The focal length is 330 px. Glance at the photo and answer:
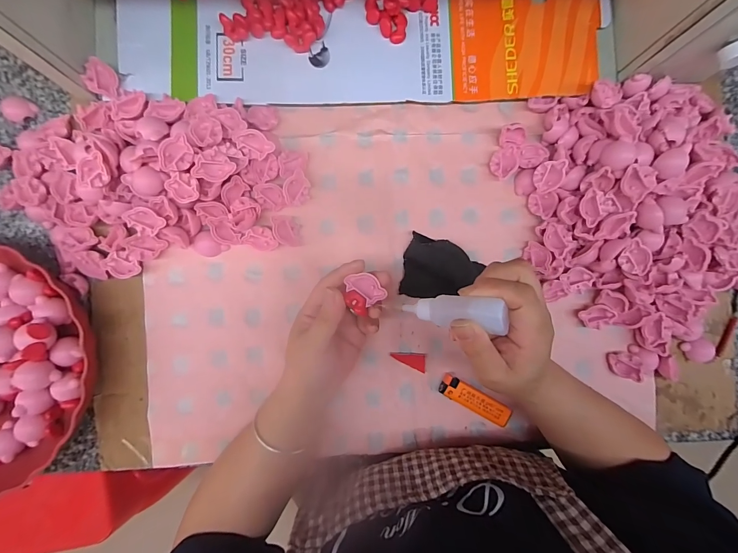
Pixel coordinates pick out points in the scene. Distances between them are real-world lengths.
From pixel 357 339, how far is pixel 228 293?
0.148 metres

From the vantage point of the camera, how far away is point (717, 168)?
31.4cm

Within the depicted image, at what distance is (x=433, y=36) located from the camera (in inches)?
13.92

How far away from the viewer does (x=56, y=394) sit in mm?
322

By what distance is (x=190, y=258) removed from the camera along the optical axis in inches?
13.70

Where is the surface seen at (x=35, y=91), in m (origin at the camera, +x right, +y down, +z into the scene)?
(-0.350, -0.194, 0.350)

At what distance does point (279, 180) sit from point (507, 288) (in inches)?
9.71

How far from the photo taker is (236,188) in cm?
33.9

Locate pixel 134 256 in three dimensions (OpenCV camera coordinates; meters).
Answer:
(-0.236, -0.020, 0.336)

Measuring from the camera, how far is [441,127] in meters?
0.368

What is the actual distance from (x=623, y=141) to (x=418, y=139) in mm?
195

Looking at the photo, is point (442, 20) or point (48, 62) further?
point (442, 20)

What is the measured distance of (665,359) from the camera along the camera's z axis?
13.99 inches

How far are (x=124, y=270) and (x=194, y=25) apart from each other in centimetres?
26.0

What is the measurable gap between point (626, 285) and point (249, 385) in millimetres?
410

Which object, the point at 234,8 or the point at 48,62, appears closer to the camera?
the point at 48,62

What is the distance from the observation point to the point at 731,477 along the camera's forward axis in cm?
116.4

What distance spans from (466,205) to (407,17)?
0.206 metres

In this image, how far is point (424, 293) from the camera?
0.363 m

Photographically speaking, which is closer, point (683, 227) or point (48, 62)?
point (48, 62)

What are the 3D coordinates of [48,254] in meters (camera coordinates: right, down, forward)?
(-0.333, -0.023, 0.347)
